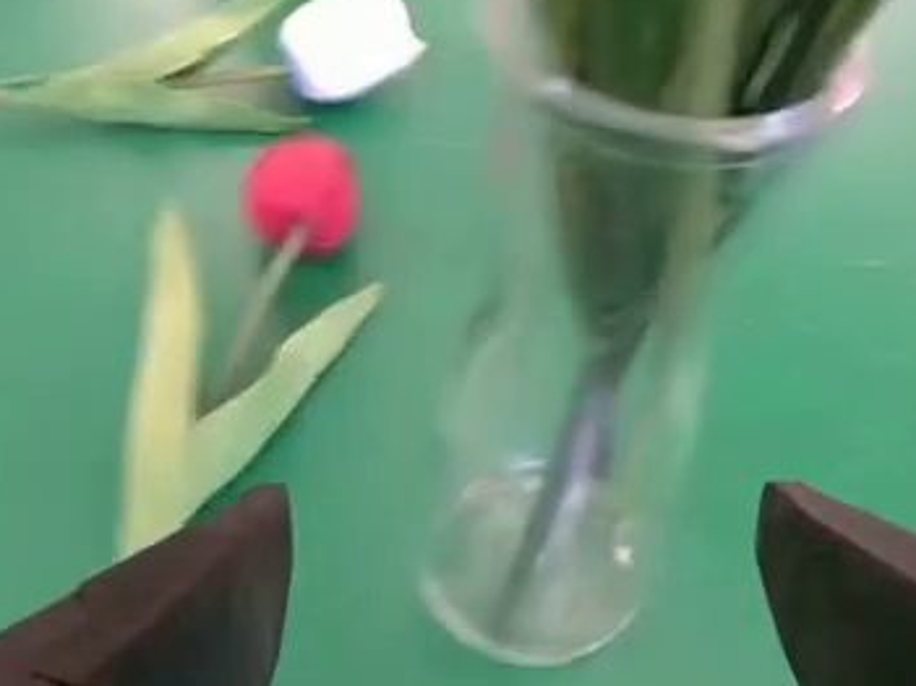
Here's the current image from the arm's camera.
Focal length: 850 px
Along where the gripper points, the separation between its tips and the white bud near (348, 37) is 0.227 m.
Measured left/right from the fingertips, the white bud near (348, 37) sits 0.043 m to the left.
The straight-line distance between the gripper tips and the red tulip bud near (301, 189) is 0.173 m.
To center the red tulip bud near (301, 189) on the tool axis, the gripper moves 0.052 m to the left and 0.021 m up.
